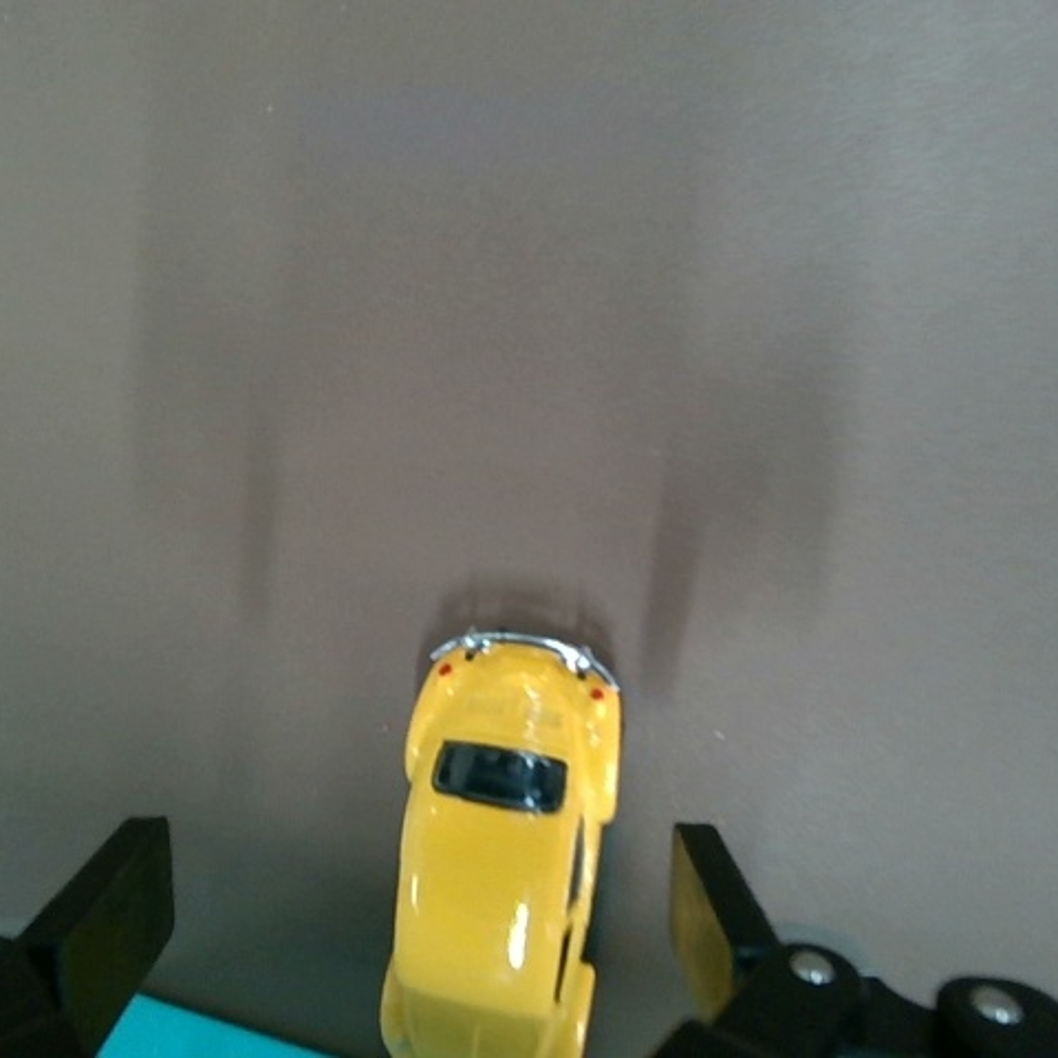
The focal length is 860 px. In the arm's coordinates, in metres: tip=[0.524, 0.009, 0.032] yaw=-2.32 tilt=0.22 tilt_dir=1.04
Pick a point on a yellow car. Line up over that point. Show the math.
Yellow car: at (516, 721)
Going straight down, the gripper lands at: (438, 826)
Error right in the picture ≈ 0.015 m
Error up in the picture ≈ 0.019 m
Picture right, in the arm's axes = (cos(yaw), sin(yaw)) = (cos(-2.32), sin(-2.32)) = (-0.681, -0.732)
Picture up, in the arm's axes = (-sin(yaw), cos(yaw)) = (0.732, -0.681)
Move = error right × picture right + error up × picture up = 0.015 × (-0.681, -0.732) + 0.019 × (0.732, -0.681) = (0.004, -0.024) m
Goal = tip + move = (0.524, 0.009) + (0.004, -0.024) = (0.528, -0.015) m
Length of the move = √(0.004² + (-0.024)²) = 0.024 m
Lined up before moving (within 0.02 m)? 0.024 ≥ 0.02, so no
